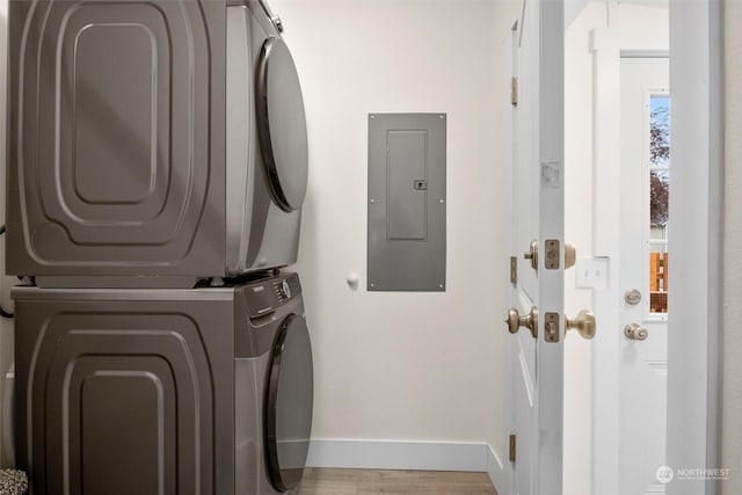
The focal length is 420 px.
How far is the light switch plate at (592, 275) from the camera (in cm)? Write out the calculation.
Endpoints: (575, 273), (609, 273)
True size ≈ 14.9 cm
Apparent size = 609 − 575 = 34 px
Distance = focal length × true size / apparent size = 420 × 14.9 / 34 = 184.1 cm
